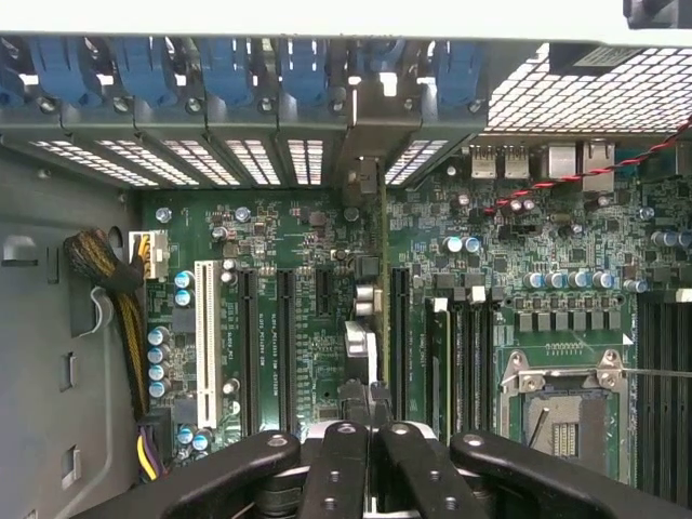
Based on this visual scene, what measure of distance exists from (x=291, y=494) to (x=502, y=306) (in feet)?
0.581

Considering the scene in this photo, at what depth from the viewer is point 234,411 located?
0.753ft

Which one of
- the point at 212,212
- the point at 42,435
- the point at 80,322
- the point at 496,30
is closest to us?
the point at 496,30

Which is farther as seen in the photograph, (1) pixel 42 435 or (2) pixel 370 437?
(1) pixel 42 435

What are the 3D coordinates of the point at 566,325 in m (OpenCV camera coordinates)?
(0.122, 0.034, 0.233)

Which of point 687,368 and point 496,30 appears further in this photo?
point 687,368

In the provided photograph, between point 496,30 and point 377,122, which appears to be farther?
point 377,122

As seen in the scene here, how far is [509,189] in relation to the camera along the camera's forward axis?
0.233 m

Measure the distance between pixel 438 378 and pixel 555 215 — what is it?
11.3 cm

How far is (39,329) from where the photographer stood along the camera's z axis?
15.2 centimetres

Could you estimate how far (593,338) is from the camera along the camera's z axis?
24.2 cm

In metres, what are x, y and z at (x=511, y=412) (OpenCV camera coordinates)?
(0.094, 0.083, 0.238)

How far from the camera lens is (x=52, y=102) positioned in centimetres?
11.7

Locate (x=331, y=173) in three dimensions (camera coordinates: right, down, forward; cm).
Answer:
(-0.6, -4.1, 19.2)

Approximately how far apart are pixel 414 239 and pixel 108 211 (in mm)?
156

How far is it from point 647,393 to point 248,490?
24.9 centimetres

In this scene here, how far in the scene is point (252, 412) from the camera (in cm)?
22.9

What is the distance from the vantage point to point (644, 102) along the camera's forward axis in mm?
164

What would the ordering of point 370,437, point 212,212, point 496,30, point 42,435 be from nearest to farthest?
point 496,30 < point 370,437 < point 42,435 < point 212,212

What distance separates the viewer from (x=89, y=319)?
0.180 metres

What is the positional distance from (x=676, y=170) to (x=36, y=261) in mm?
298

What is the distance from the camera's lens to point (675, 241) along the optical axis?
0.239m

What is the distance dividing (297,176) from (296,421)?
0.428ft
